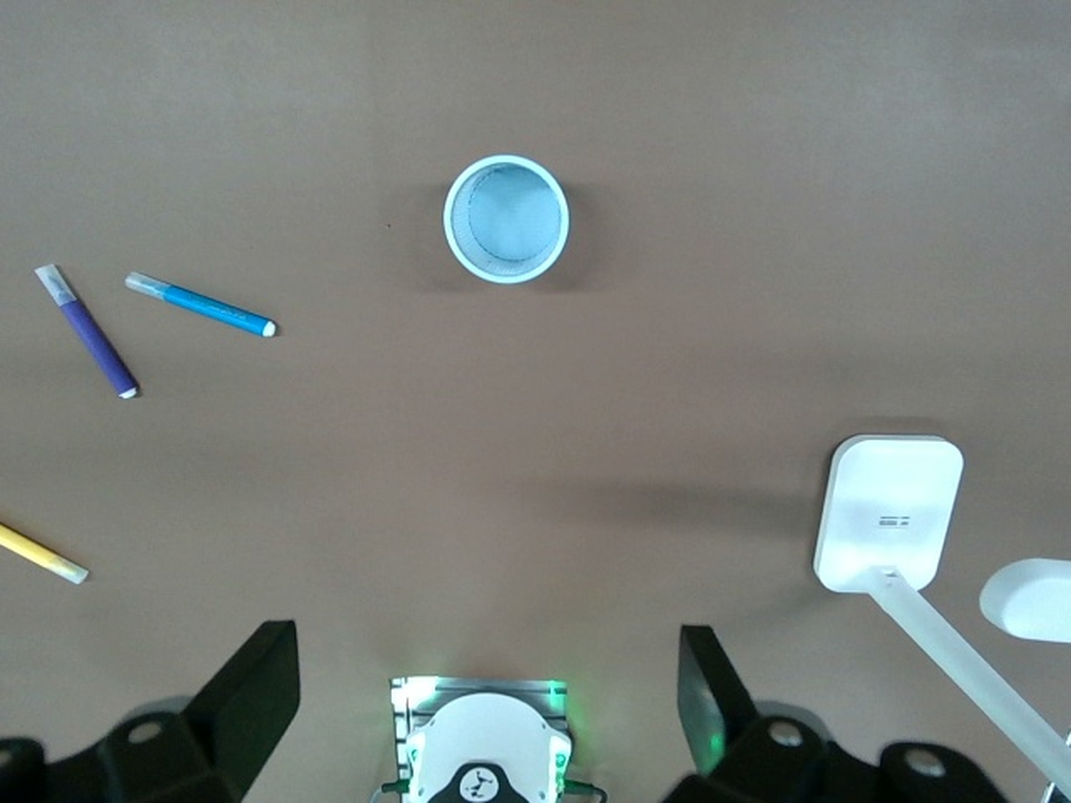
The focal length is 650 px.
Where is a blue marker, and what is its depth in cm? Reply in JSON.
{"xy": [139, 283], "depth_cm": 58.1}
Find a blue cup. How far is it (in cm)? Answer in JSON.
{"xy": [507, 209], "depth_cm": 55.3}
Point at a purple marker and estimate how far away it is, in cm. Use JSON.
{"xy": [79, 318], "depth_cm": 58.5}
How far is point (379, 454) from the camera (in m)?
0.634
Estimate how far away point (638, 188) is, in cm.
54.9
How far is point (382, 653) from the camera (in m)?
0.710
